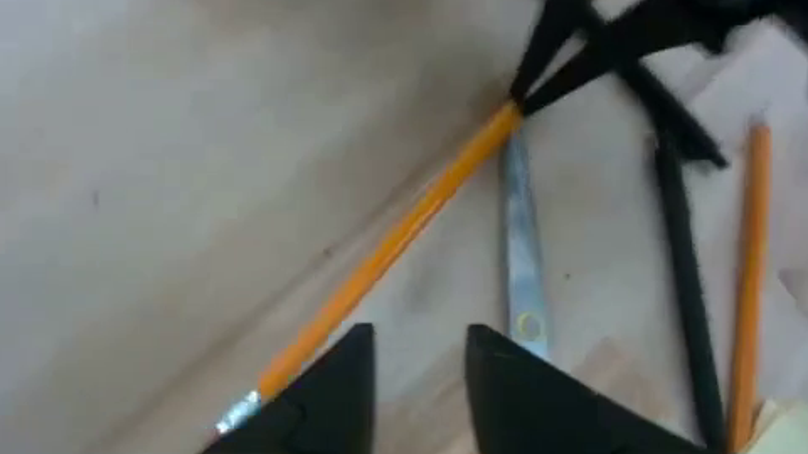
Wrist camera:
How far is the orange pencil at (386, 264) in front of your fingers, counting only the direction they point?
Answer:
91 mm
